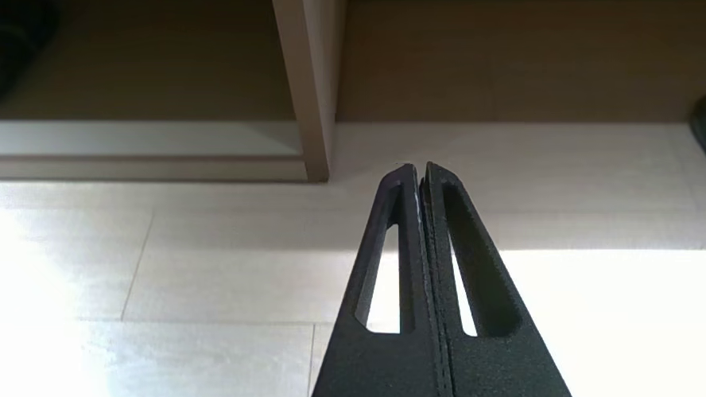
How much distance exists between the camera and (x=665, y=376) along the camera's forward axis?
0.677 metres

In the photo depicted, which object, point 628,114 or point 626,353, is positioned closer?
point 626,353

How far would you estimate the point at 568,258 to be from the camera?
78.1 centimetres

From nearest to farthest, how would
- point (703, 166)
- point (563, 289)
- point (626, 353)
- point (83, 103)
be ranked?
1. point (626, 353)
2. point (563, 289)
3. point (703, 166)
4. point (83, 103)

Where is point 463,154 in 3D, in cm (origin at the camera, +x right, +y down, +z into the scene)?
(19.5, -7.7, 90.0)

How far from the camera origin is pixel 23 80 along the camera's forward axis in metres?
0.961

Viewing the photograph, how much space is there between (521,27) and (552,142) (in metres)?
0.307

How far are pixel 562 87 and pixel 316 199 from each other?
514 mm

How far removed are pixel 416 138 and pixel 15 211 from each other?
696 millimetres

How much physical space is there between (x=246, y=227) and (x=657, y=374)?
2.093 ft

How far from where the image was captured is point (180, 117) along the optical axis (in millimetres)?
892

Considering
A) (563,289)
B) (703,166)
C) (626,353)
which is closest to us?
(626,353)

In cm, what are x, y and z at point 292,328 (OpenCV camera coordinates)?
(-8.5, 18.6, 75.2)

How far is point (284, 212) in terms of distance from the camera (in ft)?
2.819

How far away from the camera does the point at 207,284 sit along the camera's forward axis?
798mm

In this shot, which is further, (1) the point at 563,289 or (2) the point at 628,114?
(2) the point at 628,114

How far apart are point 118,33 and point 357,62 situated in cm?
46.6

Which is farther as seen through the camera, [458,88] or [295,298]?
[458,88]

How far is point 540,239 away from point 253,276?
1.476 feet

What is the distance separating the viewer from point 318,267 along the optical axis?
0.802 meters

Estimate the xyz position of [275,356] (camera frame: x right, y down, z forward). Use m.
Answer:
(-0.107, 0.220, 0.730)

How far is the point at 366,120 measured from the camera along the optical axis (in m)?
0.955

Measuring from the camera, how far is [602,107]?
36.80 inches
